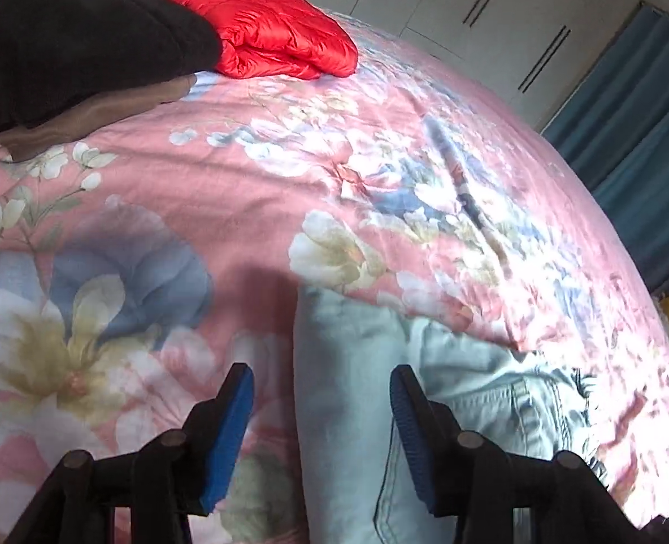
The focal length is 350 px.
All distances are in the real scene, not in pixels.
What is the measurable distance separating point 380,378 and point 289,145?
0.23 m

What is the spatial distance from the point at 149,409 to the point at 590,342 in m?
0.47

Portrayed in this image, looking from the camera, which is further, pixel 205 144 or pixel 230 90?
pixel 230 90

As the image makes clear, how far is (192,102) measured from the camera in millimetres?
285

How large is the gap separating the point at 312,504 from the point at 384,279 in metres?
0.16

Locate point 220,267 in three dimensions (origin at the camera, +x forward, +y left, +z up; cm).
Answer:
(18.9, 6.5, 0.3)

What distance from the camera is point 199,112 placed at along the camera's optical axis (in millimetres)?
275

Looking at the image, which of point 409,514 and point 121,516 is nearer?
point 121,516

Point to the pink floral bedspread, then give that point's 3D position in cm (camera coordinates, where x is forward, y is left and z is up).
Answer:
(98,254), at (16.0, 13.1, 1.1)

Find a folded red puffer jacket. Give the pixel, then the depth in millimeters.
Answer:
(281,34), 321 millimeters

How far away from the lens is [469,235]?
1.107 feet

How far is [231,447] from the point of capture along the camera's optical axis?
0.08 metres

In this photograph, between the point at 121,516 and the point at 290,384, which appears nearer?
the point at 121,516

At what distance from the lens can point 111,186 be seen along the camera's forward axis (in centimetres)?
19.0

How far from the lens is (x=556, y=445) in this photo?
0.16 metres

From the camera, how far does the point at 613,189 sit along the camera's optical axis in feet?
5.70

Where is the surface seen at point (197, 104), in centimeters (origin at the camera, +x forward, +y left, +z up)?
(28.4, 12.9, 16.0)

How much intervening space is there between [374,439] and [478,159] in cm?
48.3

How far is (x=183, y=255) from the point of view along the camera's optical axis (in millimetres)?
183
